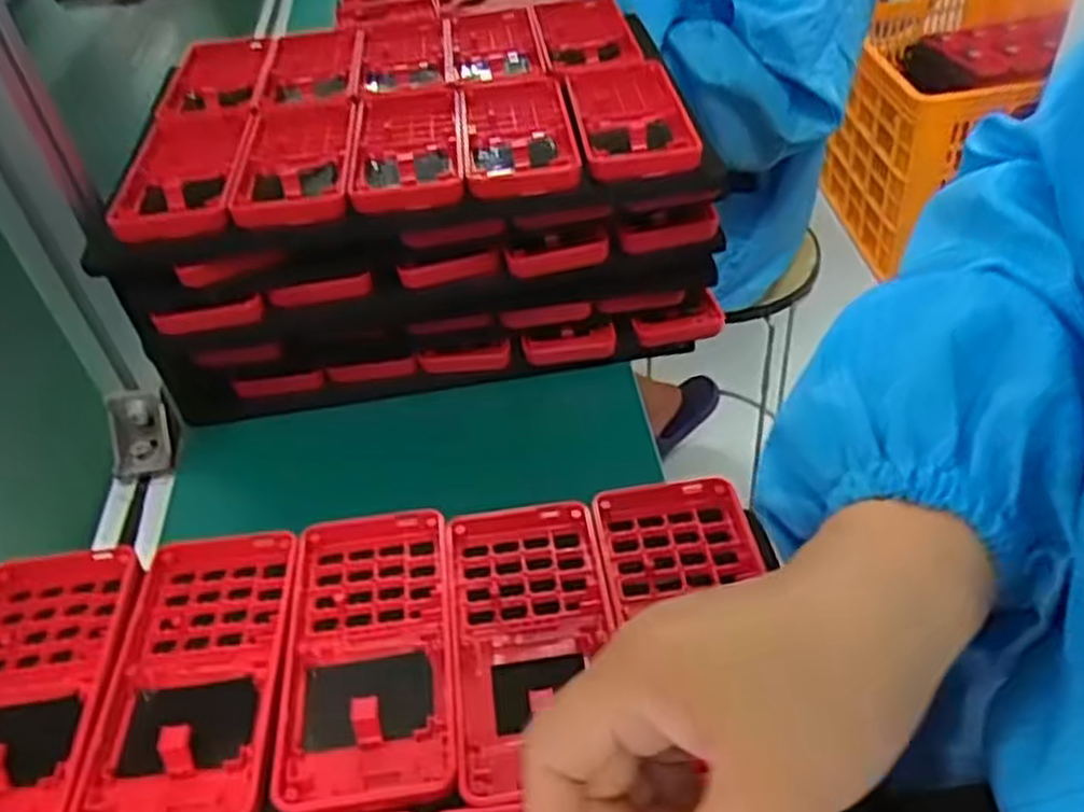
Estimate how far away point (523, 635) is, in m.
0.32
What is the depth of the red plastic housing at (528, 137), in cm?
49.5
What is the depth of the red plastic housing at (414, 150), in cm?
49.3
